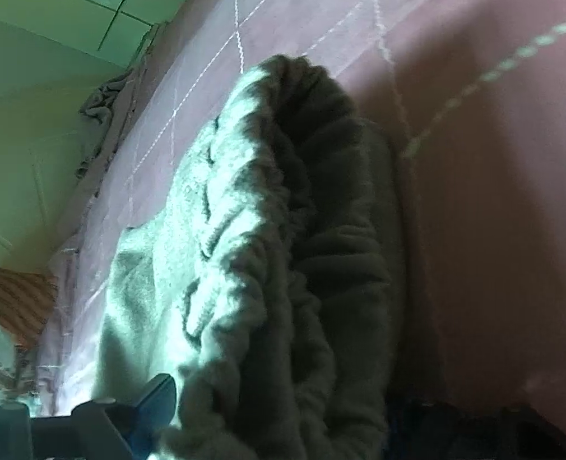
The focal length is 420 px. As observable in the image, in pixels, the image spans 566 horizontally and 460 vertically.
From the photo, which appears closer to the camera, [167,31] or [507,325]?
[507,325]

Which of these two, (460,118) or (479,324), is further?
(460,118)

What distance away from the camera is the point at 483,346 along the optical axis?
0.112m

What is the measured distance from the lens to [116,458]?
6.4 cm

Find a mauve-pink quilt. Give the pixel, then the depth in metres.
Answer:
[557, 184], 0.108 metres

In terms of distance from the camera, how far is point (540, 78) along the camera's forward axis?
0.123 m

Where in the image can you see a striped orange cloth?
(14, 308)

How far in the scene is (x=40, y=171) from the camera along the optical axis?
1.319 metres

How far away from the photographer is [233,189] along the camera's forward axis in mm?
119

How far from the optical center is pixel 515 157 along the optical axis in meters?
0.124

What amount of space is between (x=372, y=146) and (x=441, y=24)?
0.285 feet

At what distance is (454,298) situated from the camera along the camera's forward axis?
127mm

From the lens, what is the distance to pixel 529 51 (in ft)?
0.424

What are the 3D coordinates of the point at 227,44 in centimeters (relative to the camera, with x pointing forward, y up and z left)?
(44.8, 21.6, 6.2)

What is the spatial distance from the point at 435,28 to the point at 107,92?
1.363 meters

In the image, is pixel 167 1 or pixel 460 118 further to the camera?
pixel 167 1

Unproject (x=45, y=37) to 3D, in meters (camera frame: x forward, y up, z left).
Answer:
(1.654, 0.982, 1.127)

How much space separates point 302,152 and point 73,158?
152.7 cm
